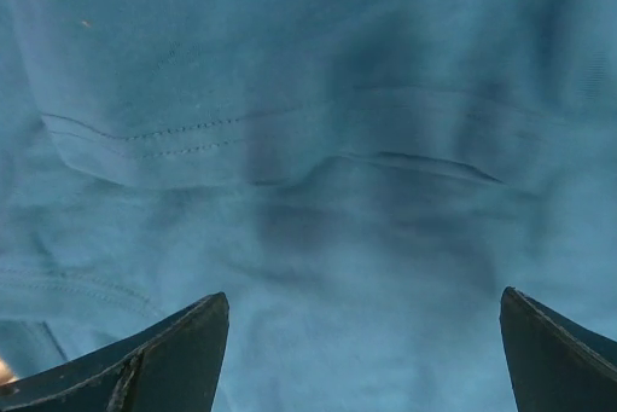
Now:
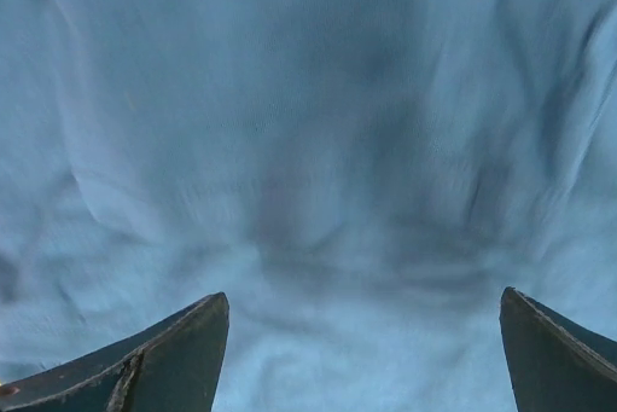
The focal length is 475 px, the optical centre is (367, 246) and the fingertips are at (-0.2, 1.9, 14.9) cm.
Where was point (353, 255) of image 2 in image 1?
[340, 194]
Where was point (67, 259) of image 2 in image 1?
[41, 209]
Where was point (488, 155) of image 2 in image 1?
[481, 77]
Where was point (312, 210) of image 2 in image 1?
[294, 147]
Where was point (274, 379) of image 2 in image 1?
[265, 334]
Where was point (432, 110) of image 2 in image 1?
[418, 27]
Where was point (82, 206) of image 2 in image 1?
[53, 151]
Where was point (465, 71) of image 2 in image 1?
out of view
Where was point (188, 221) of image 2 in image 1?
[164, 164]
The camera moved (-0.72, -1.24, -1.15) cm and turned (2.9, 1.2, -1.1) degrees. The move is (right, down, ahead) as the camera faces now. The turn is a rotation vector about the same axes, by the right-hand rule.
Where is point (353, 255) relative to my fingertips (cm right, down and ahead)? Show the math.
Same point in image 1: (340, 194)
Lens distortion: small
Corrected for the turn = (340, 194) rotated by (-2.9, -1.2, 1.1) degrees = (331, 218)
Parallax in y = 218 - 255 = -37 px
Pixels from centre = 218 - 246 = -28 px
Depth = (focal length × move down - pixels from centre × move ahead) / parallax = (475 × (-1.24) - (-28) × (-1.15)) / (-37) = (-589 - 32.2) / (-37) = -621.2 / (-37) = 16.8 cm
Right of the camera = (x - centre x) × depth / focal length = (353 - 367) × 16.8 / 475 = -0.5 cm
Down from the camera = (y - centre y) × depth / focal length = (255 - 246) × 16.8 / 475 = 0.3 cm
Offset = (right, down, depth) - fingertips = (-0.5, 0.3, 16.8) - (-0.2, 1.9, 14.9) = (-0.3, -1.6, 1.9) cm
Would the fingertips close on that exact spot? no
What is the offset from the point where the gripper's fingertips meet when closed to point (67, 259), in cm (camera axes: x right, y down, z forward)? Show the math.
Same point in image 1: (41, 209)
Lens distortion: small
Corrected for the turn = (41, 209) rotated by (-2.9, -1.2, 1.1) degrees = (28, 226)
Parallax in x = 28 - 67 = -39 px
Pixels from centre = 28 - 367 = -339 px
Depth = (focal length × move right - pixels from centre × move ahead) / parallax = (475 × (-0.72) - (-339) × (-1.15)) / (-39) = (-342 - 389.85) / (-39) = -731.85 / (-39) = 18.8 cm
Right of the camera ≈ -12.1 cm
Down from the camera ≈ 0.5 cm
Offset = (right, down, depth) - fingertips = (-12.1, 0.5, 18.8) - (-0.2, 1.9, 14.9) = (-11.9, -1.4, 3.9) cm
Would the fingertips close on that exact spot? no
